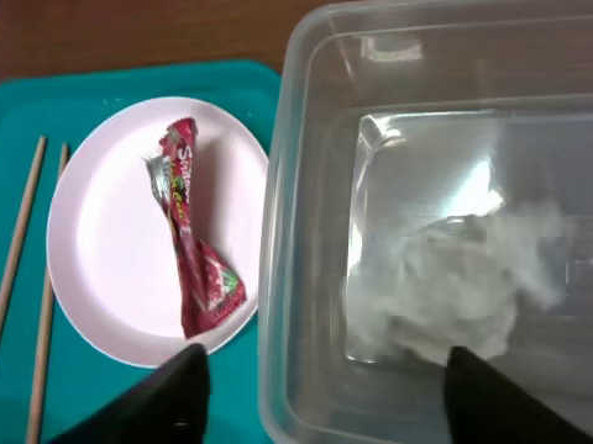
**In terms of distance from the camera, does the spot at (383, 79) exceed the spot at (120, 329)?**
nope

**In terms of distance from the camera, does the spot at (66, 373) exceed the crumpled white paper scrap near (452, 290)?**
yep

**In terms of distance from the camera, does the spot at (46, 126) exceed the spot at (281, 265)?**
yep

